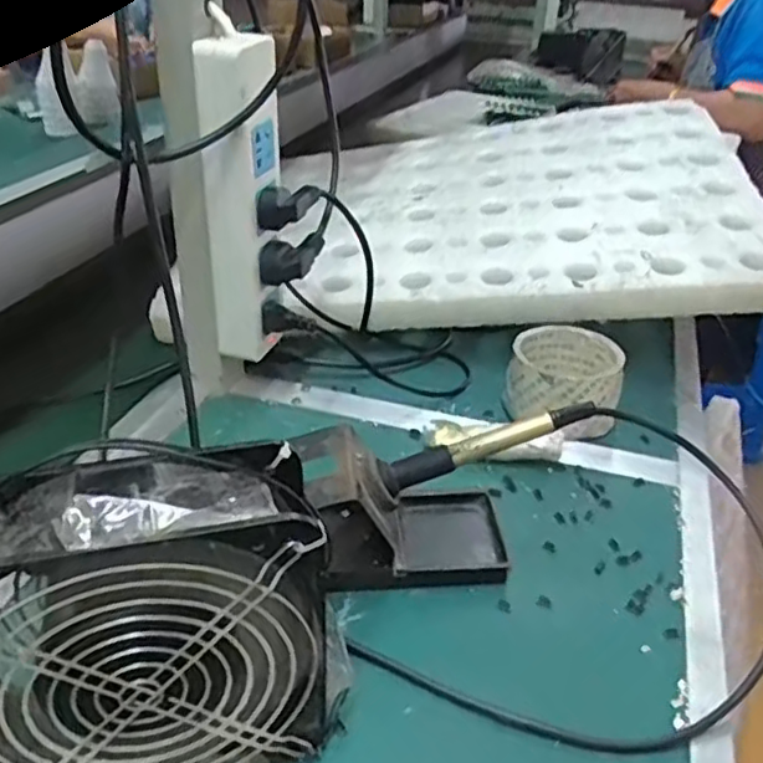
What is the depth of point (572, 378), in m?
0.56
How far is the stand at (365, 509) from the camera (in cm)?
44.8
